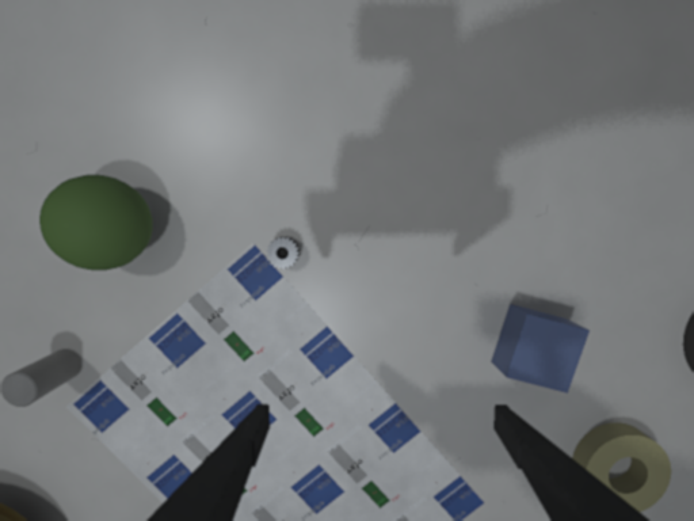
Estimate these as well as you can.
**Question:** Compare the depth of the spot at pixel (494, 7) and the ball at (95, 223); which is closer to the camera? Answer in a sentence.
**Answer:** The ball at (95, 223) is in front.

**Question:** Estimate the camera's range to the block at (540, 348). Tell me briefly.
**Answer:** Close to 29.1cm.

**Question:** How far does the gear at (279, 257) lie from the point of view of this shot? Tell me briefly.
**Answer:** Roughly 30.1cm.

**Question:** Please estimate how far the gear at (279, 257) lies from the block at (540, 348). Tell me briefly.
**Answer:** Roughly 20.5cm in a straight line.

